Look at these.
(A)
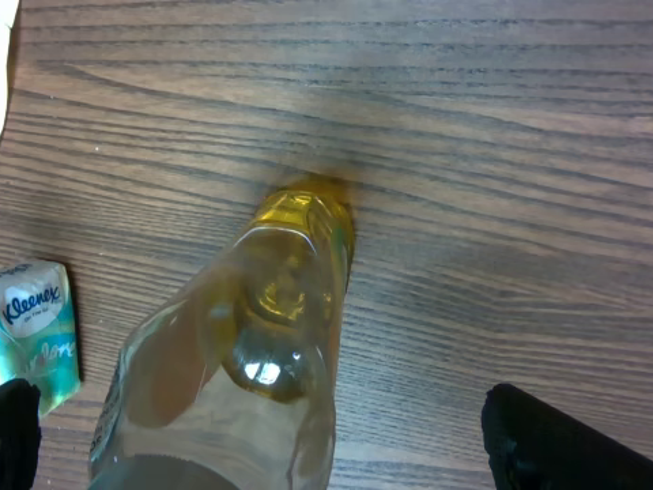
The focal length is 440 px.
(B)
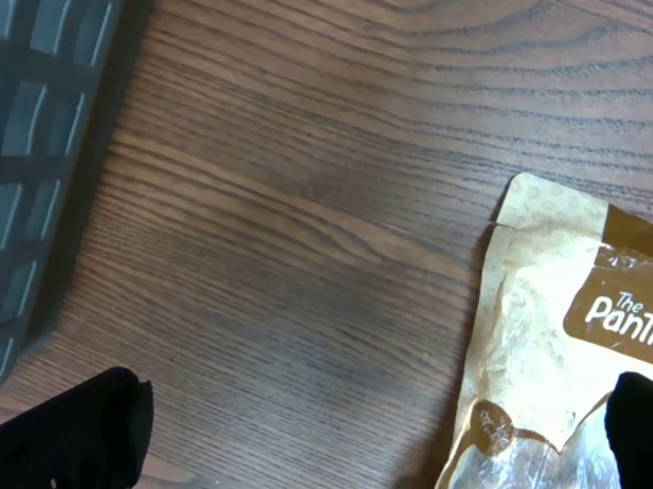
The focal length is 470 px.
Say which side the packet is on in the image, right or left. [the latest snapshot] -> Right
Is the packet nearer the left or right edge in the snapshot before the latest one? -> Left
